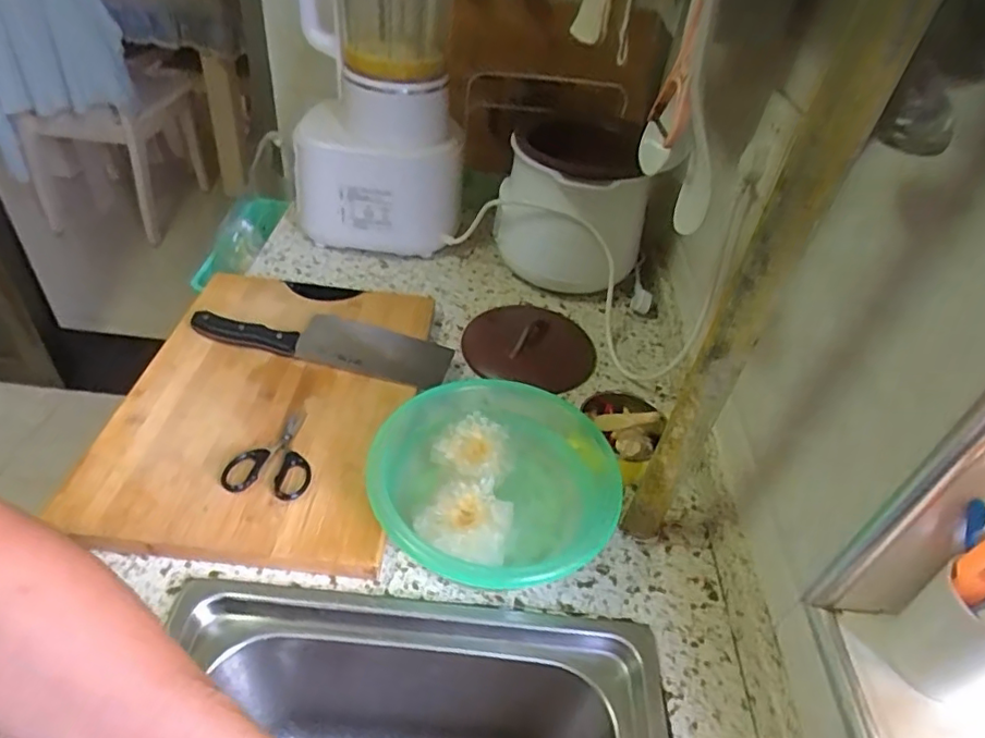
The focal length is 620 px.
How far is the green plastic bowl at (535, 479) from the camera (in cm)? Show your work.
Edges: (365, 484), (622, 484)
Physical size ≈ 24.3 cm
Size in pixels = 622 - 365 = 257 px
Depth = focal length * physical size / size in pixels = 620 * 24.3 / 257 = 58.6 cm
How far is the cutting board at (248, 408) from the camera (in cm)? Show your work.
Edges: (45, 507), (385, 548)
Physical size ≈ 37.1 cm
Size in pixels = sqrt((385 - 45)^2 + (548 - 507)^2) = 342 px
Depth = focal length * physical size / size in pixels = 620 * 37.1 / 342 = 67.3 cm
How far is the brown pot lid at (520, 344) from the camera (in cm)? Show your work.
Edges: (463, 331), (596, 361)
Physical size ≈ 17.5 cm
Size in pixels = sqrt((596 - 463)^2 + (361 - 331)^2) = 136 px
Depth = focal length * physical size / size in pixels = 620 * 17.5 / 136 = 79.8 cm
